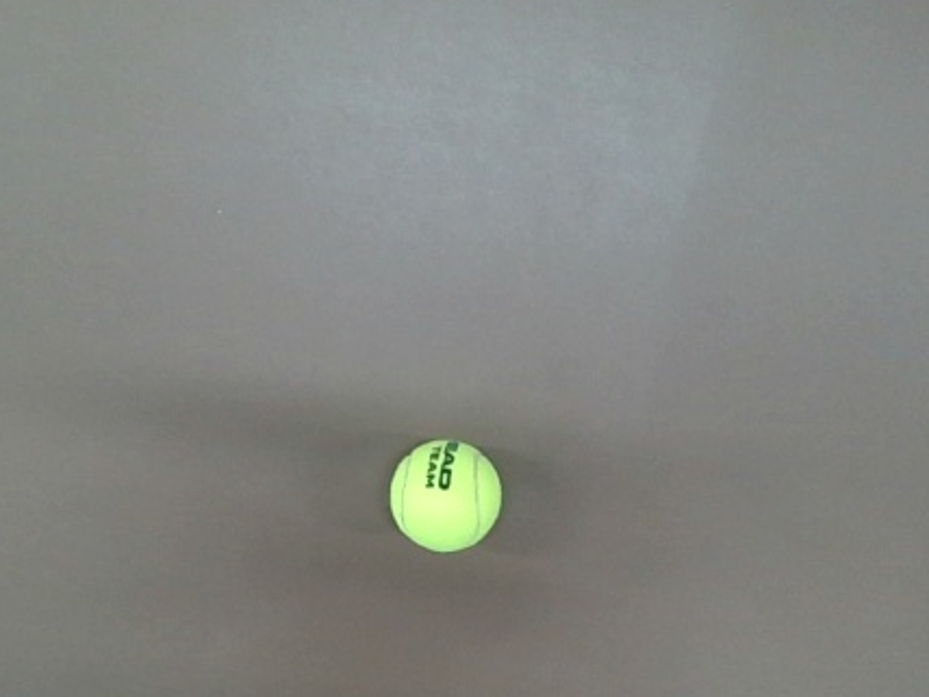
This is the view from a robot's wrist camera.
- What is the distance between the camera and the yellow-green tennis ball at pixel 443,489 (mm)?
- It's about 461mm away.
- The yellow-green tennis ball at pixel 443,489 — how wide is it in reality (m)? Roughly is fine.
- The yellow-green tennis ball at pixel 443,489: about 0.06m.
